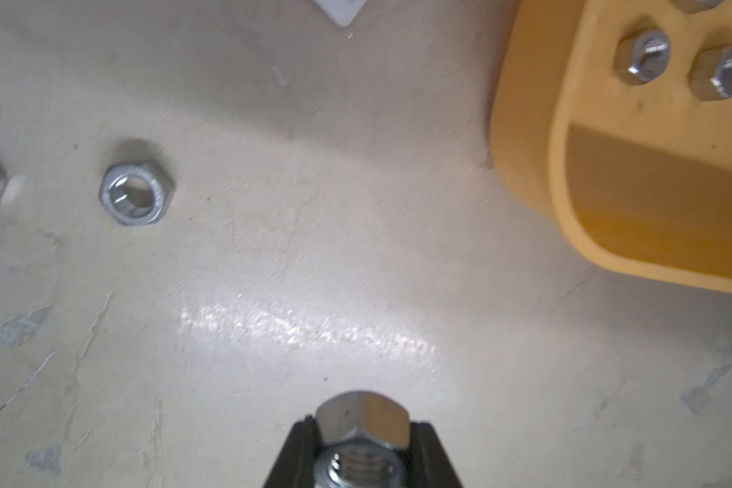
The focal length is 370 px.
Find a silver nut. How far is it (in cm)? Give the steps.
Pixel: (361, 428)
Edges: (320, 445), (407, 447)
Size in the image = sqrt((407 - 320)^2 + (447 - 445)^2) = 87 px
Physical size: about 1.9 cm
Depth = focal length * physical size / size in the image = 370 * 1.9 / 87 = 8.1 cm
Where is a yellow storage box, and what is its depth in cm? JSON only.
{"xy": [557, 166], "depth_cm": 12.2}
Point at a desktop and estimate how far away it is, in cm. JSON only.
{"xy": [312, 321], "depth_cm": 19.2}
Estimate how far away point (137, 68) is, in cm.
14.6
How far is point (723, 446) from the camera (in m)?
0.29
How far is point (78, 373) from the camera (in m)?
0.18
